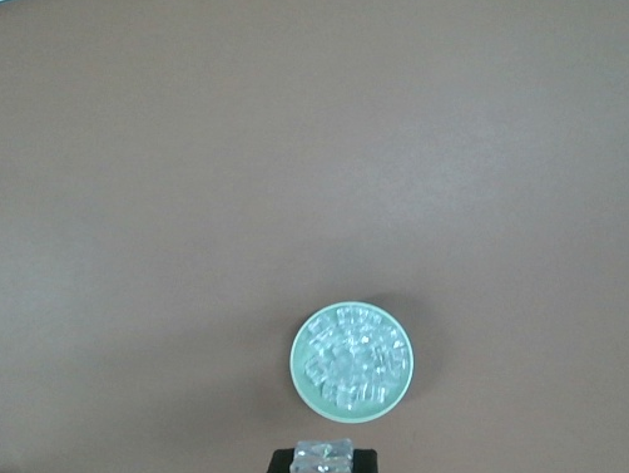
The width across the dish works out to 135 mm.
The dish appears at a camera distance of 533 mm.
